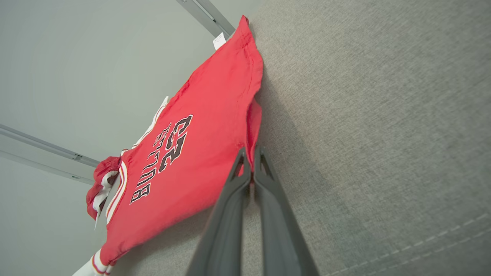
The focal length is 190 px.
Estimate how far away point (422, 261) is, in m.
0.085
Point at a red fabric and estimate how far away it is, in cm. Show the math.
Position in the image: (109, 165)
Edge pixels: (87, 211), (112, 156)
Size in pixels = √((112 − 87)² + (211 − 156)²) = 60 px
True size ≈ 17.8 cm
Depth = focal length × true size ÷ size in pixels = 190 × 17.8 ÷ 60 = 56.4 cm
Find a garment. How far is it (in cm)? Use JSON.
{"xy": [176, 164], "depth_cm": 21.4}
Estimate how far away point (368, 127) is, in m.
0.122
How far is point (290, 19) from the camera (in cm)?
22.8
